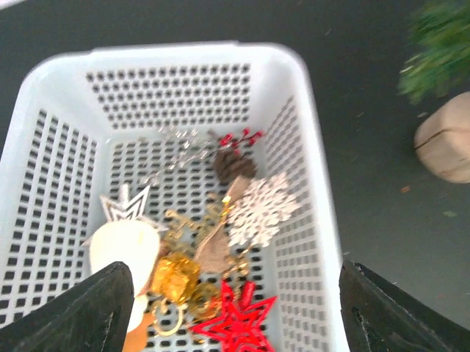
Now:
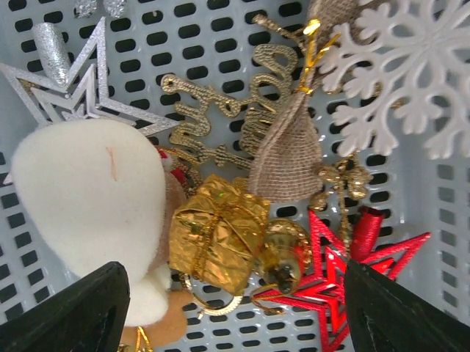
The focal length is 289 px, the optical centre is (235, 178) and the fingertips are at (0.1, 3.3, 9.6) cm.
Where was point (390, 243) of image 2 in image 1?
[259, 301]
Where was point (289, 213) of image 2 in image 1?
[213, 281]
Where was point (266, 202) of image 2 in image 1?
[199, 264]
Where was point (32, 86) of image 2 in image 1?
[110, 206]
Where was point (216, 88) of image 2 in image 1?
[188, 218]
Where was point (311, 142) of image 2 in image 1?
[224, 245]
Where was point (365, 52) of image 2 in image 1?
[242, 210]
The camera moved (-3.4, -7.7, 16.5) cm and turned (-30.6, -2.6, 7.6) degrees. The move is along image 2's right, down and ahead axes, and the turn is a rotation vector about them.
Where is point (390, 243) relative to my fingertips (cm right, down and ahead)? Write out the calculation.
Match in image 1: (259, 301)
Lens distortion: small
Without the rotation = (259, 301) rotated by (30.6, 2.6, -7.6) degrees = (275, 136)
Disparity in x = 275 - 390 = -115 px
Pixels from centre = 275 - 235 = 40 px
Depth = (focal length * move right - pixels from centre * move ahead) / disparity = (289 * (-3.4) - 40 * 16.5) / (-115) = (-982.6 - 660) / (-115) = -1642.6 / (-115) = 14.3 cm
Right of the camera = (x - centre x) * depth / focal length = (390 - 235) * 14.3 / 289 = 7.7 cm
Down from the camera = (y - centre y) * depth / focal length = (243 - 178) * 14.3 / 289 = 3.2 cm
From the fingertips = (right, down, depth) - fingertips = (7.7, 3.2, 14.3) - (0.1, 3.3, 9.6) = (7.6, -0.1, 4.7) cm
Between the fingers? no
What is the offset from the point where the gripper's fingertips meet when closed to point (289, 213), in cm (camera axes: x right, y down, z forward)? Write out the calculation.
Match in image 1: (213, 281)
Lens distortion: small
Without the rotation = (213, 281) rotated by (30.6, 2.6, -7.6) degrees = (230, 123)
Disparity in y = 123 - 213 = -90 px
Pixels from centre = 123 - 178 = -55 px
Depth = (focal length * move down - pixels from centre * move ahead) / disparity = (289 * (-7.7) - (-55) * 16.5) / (-90) = (-2225.3 - (-907.5)) / (-90) = -1317.8 / (-90) = 14.6 cm
Right of the camera = (x - centre x) * depth / focal length = (289 - 235) * 14.6 / 289 = 2.7 cm
Down from the camera = (y - centre y) * depth / focal length = (213 - 178) * 14.6 / 289 = 1.8 cm
From the fingertips = (right, down, depth) - fingertips = (2.7, 1.8, 14.6) - (0.1, 3.3, 9.6) = (2.6, -1.5, 5.0) cm
Between the fingers? no
